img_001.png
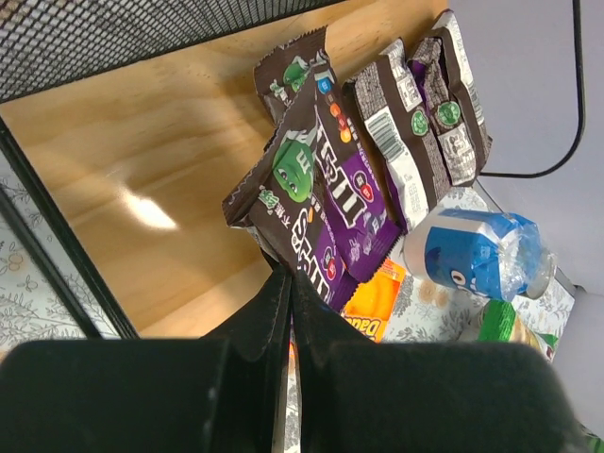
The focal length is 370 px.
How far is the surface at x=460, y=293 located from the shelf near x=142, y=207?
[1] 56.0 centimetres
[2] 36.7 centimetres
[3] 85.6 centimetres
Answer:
1
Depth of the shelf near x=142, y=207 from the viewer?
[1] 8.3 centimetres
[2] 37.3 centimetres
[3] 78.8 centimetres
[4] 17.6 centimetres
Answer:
4
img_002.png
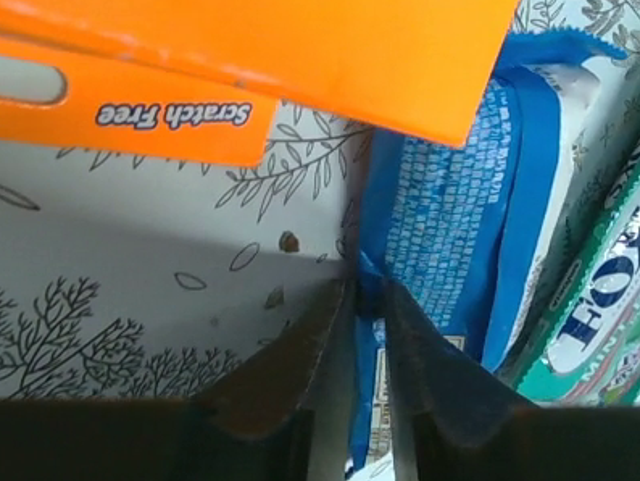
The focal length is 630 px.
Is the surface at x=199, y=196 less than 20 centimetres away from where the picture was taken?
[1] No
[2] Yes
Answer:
2
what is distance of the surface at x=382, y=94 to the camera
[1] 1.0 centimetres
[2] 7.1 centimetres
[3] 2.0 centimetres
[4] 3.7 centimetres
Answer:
2
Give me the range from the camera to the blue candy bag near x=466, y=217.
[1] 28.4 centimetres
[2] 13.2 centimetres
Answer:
2
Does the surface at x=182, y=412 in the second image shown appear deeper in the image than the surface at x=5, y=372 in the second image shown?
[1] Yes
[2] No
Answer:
2
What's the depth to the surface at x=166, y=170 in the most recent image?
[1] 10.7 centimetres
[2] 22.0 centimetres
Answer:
1
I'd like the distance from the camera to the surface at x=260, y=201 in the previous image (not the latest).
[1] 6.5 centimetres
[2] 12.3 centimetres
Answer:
2
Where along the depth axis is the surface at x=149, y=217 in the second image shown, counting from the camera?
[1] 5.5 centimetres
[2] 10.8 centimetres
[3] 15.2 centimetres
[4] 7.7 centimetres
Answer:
2
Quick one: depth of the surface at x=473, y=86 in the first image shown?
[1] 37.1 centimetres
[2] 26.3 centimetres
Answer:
2
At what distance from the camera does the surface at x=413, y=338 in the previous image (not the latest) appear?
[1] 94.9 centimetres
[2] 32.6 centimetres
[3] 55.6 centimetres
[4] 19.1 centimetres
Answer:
3
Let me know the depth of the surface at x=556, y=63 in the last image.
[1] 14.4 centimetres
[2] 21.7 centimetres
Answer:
1
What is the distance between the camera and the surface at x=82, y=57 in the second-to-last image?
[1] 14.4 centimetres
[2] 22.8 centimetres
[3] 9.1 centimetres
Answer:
1
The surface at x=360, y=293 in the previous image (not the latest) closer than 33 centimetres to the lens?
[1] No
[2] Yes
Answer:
1
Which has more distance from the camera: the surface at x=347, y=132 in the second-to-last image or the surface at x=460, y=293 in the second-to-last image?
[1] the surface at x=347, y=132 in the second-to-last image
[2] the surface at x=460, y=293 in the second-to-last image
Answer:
2
